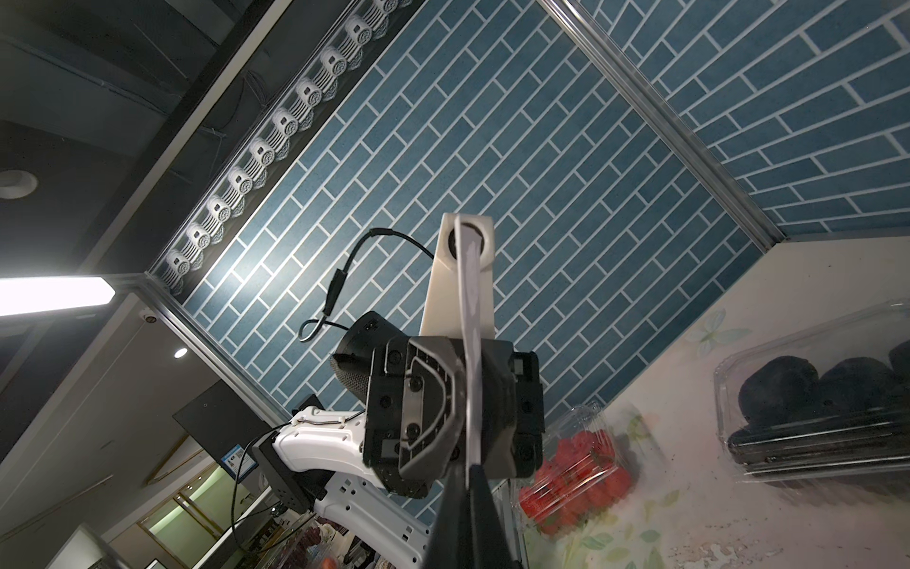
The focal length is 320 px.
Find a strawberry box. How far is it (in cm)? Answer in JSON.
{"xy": [576, 468], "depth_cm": 51.8}
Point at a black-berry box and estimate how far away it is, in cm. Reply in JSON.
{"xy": [812, 394], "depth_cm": 32.5}
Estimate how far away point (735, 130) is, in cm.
56.6
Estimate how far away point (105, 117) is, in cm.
169.4
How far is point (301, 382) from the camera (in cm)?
74.7
